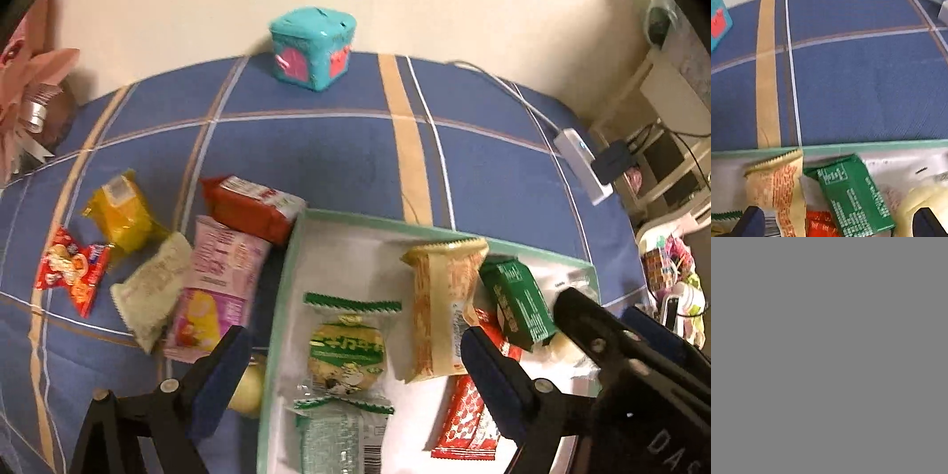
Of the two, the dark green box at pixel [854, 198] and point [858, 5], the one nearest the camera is the dark green box at pixel [854, 198].
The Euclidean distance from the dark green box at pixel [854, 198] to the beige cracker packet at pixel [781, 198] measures six centimetres.
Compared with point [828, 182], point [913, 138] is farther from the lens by four centimetres.
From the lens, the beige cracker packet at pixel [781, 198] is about eighteen centimetres away.
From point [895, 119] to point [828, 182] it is ten centimetres.
